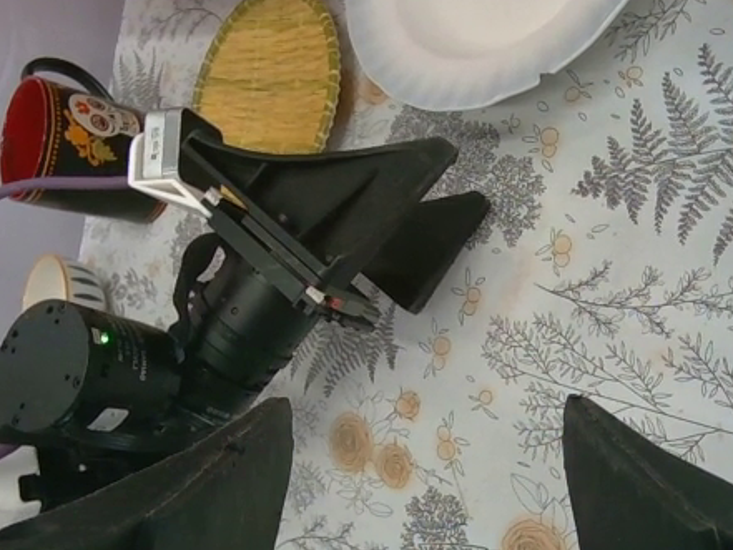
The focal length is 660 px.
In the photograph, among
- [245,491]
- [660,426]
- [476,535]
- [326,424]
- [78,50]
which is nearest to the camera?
[245,491]

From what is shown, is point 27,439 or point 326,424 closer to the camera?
point 27,439

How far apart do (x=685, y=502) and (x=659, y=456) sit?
0.020 metres

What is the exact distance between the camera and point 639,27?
12.57 inches

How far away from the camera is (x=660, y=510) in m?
0.080

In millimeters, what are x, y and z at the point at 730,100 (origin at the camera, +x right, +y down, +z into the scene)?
(163, -79, 283)

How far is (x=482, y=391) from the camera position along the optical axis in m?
0.359

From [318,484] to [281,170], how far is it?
0.774ft

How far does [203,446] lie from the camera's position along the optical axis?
110 mm

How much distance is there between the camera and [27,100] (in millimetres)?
586

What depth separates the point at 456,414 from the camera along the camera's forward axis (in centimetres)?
36.9

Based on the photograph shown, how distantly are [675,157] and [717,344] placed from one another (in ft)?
0.296

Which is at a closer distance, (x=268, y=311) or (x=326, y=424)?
(x=268, y=311)

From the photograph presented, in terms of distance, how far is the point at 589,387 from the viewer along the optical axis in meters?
0.314

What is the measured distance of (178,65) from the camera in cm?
64.2

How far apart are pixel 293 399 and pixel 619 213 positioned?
0.870 feet

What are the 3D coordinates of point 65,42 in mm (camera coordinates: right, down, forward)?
(-312, -242, 734)

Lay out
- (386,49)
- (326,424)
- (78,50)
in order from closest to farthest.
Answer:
(386,49) < (326,424) < (78,50)

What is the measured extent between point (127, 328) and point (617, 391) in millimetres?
229

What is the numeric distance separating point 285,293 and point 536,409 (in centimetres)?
14.4

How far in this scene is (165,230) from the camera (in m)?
0.624

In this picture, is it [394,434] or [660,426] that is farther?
[394,434]

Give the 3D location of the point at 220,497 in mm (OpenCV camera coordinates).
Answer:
(-22, 34, 101)
